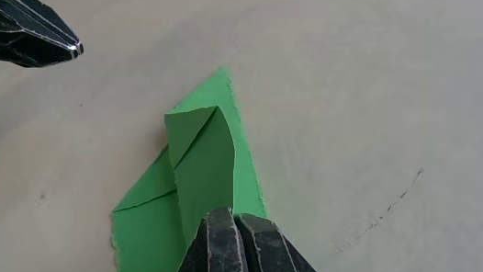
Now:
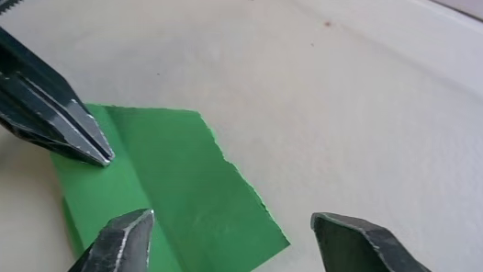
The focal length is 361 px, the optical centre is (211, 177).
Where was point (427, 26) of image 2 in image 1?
out of view
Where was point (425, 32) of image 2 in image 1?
out of view
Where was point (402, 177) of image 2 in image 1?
out of view
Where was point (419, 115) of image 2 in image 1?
out of view
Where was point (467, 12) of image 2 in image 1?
out of view
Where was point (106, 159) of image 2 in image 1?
moved
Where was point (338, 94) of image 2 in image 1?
out of view
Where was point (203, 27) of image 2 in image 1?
out of view
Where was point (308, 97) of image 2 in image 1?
out of view
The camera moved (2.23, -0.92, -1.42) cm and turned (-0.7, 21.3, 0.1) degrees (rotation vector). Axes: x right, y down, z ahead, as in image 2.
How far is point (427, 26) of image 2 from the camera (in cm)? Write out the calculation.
Same point in image 1: out of view, so can't triangulate
Estimated depth ≈ 20.0 cm
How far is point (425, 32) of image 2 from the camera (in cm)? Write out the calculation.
Same point in image 1: out of view, so can't triangulate
Estimated depth ≈ 19.8 cm
